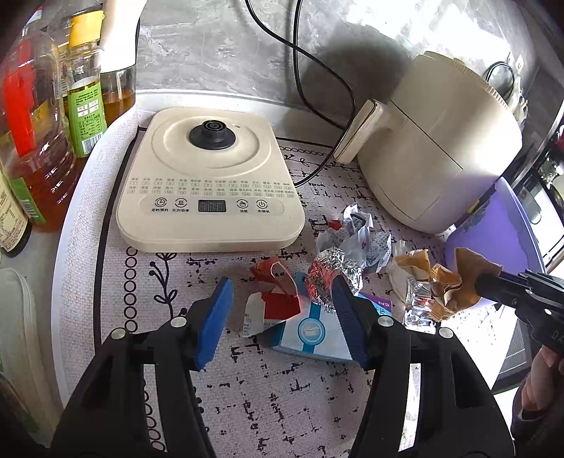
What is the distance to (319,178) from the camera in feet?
0.99

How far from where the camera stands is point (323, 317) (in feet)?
0.51

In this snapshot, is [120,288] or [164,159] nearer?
[120,288]

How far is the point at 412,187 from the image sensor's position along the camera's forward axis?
25.3 centimetres

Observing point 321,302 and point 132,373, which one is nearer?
point 132,373

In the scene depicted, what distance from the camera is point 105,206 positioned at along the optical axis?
0.16 m

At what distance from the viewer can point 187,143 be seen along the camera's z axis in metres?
0.21

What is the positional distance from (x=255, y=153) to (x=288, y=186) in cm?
6.0

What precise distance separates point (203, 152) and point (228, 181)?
0.05 meters

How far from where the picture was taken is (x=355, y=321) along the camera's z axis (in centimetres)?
8.1

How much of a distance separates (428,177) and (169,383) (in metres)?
0.31

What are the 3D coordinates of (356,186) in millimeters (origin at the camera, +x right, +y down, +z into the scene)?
(118, -61, 322)

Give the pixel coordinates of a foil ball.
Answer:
[333, 273]

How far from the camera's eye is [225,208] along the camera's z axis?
18.0 centimetres

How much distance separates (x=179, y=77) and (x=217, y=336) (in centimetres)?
32.2

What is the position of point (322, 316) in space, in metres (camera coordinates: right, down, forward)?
(0.032, 0.070, 0.154)

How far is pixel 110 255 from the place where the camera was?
0.472ft
